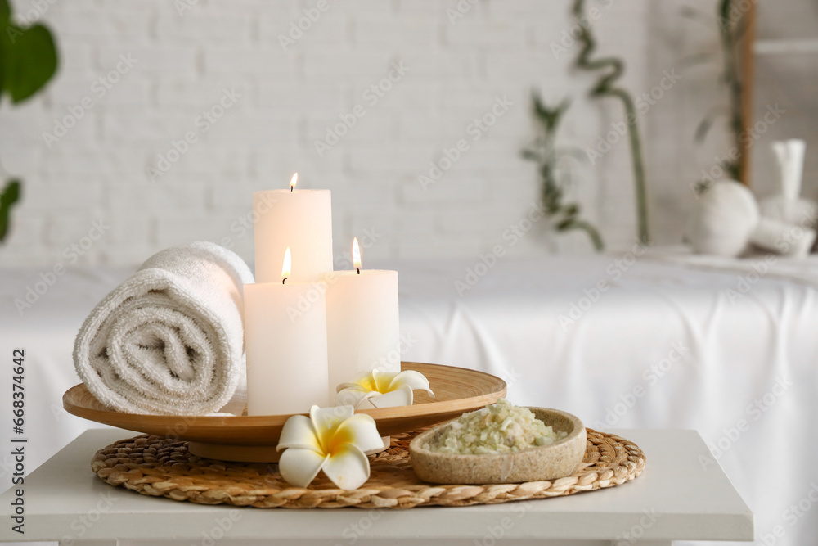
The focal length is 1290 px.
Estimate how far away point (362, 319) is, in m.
0.949
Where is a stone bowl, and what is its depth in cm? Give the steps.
Position in the image: (504, 462)
Endpoints: (414, 468), (586, 445)
Size in pixels = √((586 - 414)² + (468 - 445)²) = 174 px
Actual size ≈ 11.7 cm
Distance = focal length × actual size / size in pixels = 1290 × 11.7 / 174 = 86.7 cm
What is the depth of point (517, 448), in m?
0.875
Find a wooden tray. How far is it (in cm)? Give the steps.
Position in the image: (268, 427)
Endpoints: (69, 411), (504, 394)
Size in pixels = √((504 - 69)² + (411 - 394)²) = 435 px
Actual size ≈ 31.1 cm
Distance = focal length × actual size / size in pixels = 1290 × 31.1 / 435 = 92.2 cm
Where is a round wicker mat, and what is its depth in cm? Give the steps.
Position in the image: (381, 486)
Endpoints: (91, 466), (639, 474)
Size in pixels = √((639 - 91)² + (474 - 466)²) = 548 px
Actual size ≈ 38.1 cm
Distance = focal length × actual size / size in pixels = 1290 × 38.1 / 548 = 89.7 cm
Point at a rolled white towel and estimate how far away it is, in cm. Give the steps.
Position in the image: (170, 336)
Endpoints: (105, 404), (244, 262)
Size in pixels = √((244 - 105)² + (404 - 262)²) = 199 px
Actual size ≈ 14.2 cm
Distance = focal length × actual size / size in pixels = 1290 × 14.2 / 199 = 92.1 cm
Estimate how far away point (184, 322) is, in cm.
91.7
